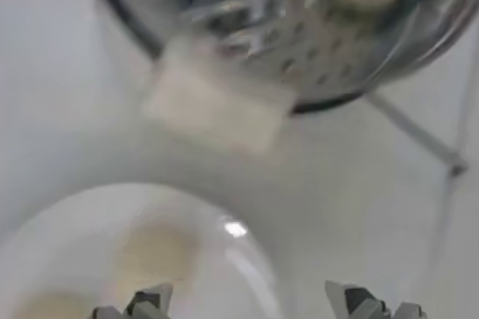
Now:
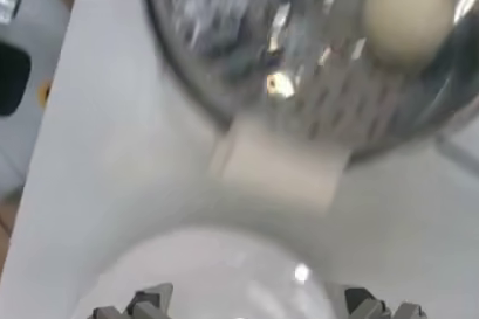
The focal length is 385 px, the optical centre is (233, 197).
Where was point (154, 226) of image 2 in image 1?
[83, 181]
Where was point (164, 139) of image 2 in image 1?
[99, 86]
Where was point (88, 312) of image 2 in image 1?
[1, 274]
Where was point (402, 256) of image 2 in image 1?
[348, 227]
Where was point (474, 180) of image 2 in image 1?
[423, 154]
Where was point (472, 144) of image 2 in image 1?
[423, 118]
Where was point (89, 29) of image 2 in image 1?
out of view
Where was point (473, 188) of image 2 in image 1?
[422, 163]
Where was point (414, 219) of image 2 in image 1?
[362, 190]
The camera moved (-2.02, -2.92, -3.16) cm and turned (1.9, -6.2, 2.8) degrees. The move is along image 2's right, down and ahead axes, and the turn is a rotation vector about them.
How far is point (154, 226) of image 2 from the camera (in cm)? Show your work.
Same point in image 1: (83, 181)
Lens distortion: small
Corrected for the turn = (83, 181) rotated by (-1.9, 6.2, -2.8) degrees = (129, 200)
Parallax in y = 200 - 226 = -26 px
Pixels from centre = 200 - 197 = 3 px
Depth = (focal length × move down - pixels from centre × move ahead) / parallax = (385 × (-2.92) - 3 × (-3.16)) / (-26) = (-1124.2 - (-9.48)) / (-26) = -1114.72 / (-26) = 42.9 cm
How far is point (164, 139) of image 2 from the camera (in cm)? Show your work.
Same point in image 1: (99, 86)
Lens distortion: small
Corrected for the turn = (99, 86) rotated by (-1.9, 6.2, -2.8) degrees = (140, 108)
Parallax in y = 108 - 139 = -31 px
Pixels from centre = 108 - 197 = -89 px
Depth = (focal length × move down - pixels from centre × move ahead) / parallax = (385 × (-2.92) - (-89) × (-3.16)) / (-31) = (-1124.2 - 281.24) / (-31) = -1405.44 / (-31) = 45.3 cm
